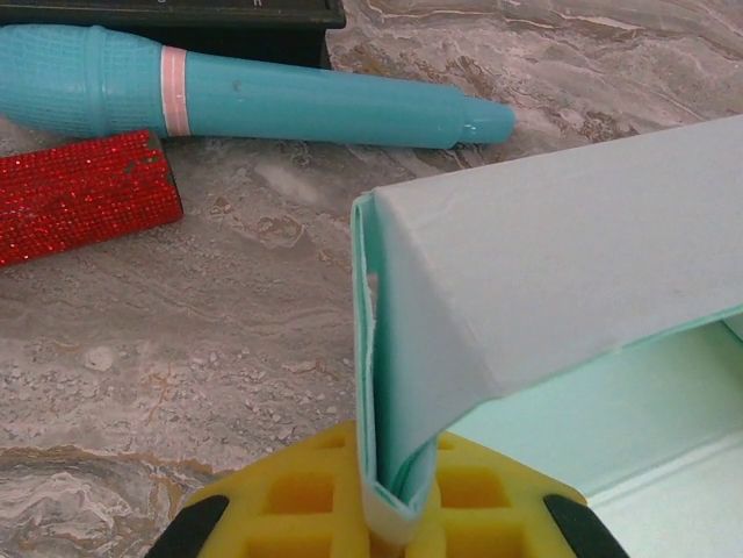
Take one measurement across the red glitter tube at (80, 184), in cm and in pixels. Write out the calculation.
Physical span ≈ 3.8 cm
Edges: (72, 144), (92, 242)
Span in pixels = √((92 - 72)² + (242 - 144)²) = 100 px
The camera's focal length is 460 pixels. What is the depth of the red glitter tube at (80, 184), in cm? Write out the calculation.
Depth = focal length · physical span / span in pixels = 460 · 3.8 / 100 = 17.5 cm
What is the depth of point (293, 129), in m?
0.212
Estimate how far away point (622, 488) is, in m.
0.144
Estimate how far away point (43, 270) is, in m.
0.190
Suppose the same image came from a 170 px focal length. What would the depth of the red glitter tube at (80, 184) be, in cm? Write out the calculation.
Depth = focal length · physical span / span in pixels = 170 · 3.8 / 100 = 6.5 cm
